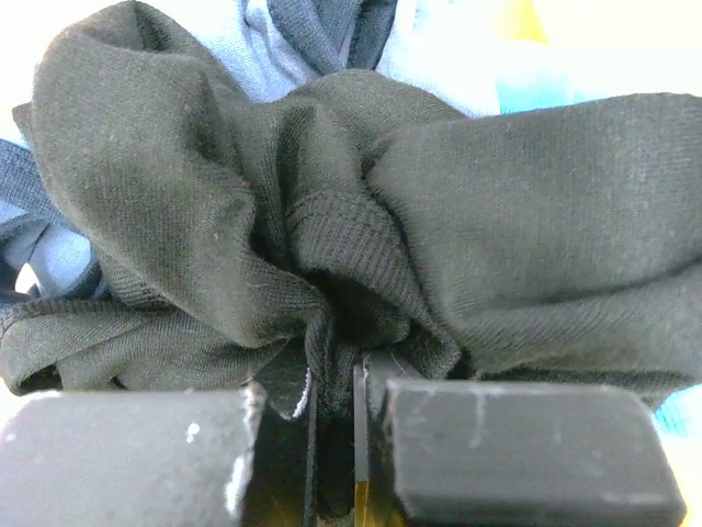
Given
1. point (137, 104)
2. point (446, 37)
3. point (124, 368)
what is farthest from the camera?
point (446, 37)

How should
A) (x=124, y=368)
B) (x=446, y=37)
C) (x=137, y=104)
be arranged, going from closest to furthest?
(x=137, y=104), (x=124, y=368), (x=446, y=37)

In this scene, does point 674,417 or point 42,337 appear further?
point 674,417

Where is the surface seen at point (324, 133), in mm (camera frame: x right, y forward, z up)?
(-6, 100, 31)

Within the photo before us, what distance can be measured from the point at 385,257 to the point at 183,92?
0.172 feet

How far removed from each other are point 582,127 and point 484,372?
57 millimetres

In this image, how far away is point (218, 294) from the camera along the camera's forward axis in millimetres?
90

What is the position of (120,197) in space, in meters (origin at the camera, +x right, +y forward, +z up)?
(-0.045, 0.083, 0.013)

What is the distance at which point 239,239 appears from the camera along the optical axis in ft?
0.286

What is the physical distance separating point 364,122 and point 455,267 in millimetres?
42

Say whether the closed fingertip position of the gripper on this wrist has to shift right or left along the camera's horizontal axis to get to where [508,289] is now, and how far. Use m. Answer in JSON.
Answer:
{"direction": "right", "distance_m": 0.037}

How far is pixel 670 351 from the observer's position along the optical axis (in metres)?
0.089

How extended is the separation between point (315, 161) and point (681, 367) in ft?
0.301

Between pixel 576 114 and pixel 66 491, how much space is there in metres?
0.099

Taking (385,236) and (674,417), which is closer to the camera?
(385,236)

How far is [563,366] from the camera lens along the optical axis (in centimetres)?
10.1

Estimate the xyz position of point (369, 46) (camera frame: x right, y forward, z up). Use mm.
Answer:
(6, 147, 75)

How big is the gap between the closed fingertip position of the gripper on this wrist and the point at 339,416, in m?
0.054

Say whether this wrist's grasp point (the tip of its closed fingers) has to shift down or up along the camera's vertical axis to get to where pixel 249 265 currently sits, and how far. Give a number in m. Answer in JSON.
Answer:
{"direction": "up", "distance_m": 0.018}

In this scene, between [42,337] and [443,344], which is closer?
[443,344]

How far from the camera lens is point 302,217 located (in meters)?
0.095

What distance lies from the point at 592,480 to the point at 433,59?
5.45 inches

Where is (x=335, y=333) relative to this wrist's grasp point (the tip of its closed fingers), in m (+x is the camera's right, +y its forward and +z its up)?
(-0.001, -0.048, 0.002)

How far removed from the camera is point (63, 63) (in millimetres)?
85

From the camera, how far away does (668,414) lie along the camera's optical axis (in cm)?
15.6

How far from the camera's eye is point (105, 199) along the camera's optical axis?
83 mm

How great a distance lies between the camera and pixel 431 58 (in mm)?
141
